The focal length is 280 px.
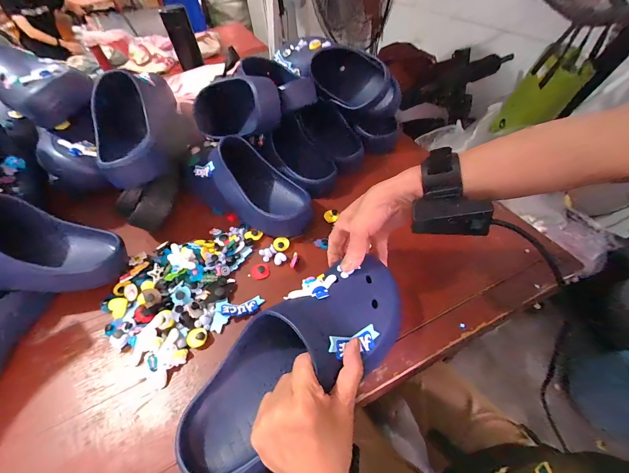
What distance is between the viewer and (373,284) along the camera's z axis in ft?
1.065

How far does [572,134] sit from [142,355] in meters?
0.501

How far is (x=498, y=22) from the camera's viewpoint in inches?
38.20

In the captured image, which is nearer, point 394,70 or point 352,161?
point 352,161

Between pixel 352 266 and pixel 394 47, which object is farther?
pixel 394 47

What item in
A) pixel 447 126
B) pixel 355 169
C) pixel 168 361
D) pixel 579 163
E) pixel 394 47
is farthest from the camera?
pixel 394 47

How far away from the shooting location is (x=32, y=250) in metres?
0.377

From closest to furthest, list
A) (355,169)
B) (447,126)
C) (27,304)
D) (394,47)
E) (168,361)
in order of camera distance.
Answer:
(168,361) → (27,304) → (355,169) → (447,126) → (394,47)

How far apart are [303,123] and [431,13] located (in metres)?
1.257

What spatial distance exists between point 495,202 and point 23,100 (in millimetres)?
763

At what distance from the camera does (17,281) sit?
14.22 inches

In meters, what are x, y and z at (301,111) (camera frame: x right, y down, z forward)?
(-0.025, -0.233, 0.519)

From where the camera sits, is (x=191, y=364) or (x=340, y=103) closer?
(x=191, y=364)

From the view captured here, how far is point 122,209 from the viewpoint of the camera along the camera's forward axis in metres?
0.431

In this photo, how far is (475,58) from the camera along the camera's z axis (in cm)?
114.4

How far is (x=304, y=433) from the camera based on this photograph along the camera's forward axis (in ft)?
0.702

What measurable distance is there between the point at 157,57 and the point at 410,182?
2.072m

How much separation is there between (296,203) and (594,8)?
76.1 centimetres

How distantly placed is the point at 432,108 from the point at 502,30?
1.006 feet

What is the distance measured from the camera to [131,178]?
1.381ft

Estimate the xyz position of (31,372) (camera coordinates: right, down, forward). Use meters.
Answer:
(-0.349, 0.167, 0.343)

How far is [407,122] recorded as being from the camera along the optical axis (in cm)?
129.6

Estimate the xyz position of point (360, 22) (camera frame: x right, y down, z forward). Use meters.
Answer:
(0.156, -0.719, 0.935)
